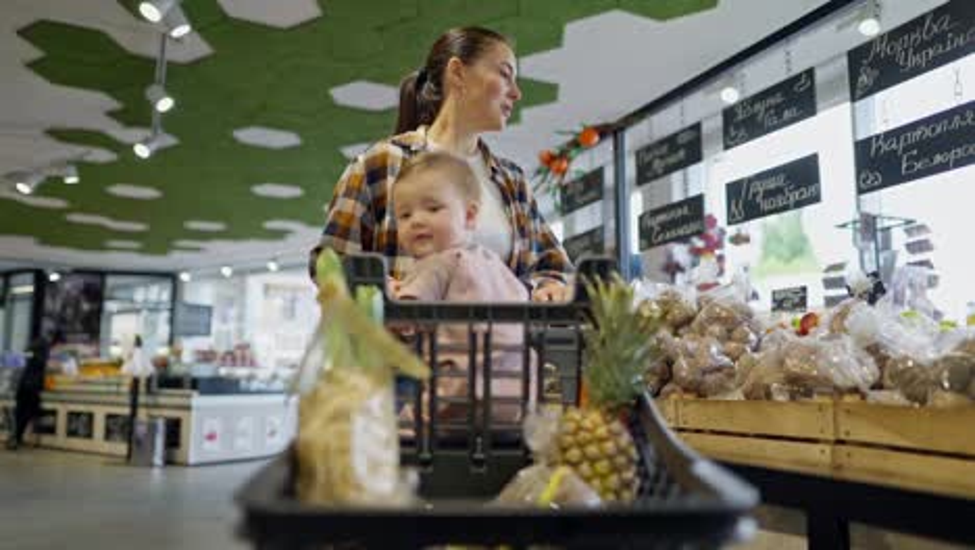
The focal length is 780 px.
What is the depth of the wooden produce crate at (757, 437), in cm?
160.1
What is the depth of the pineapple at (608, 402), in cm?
86.3
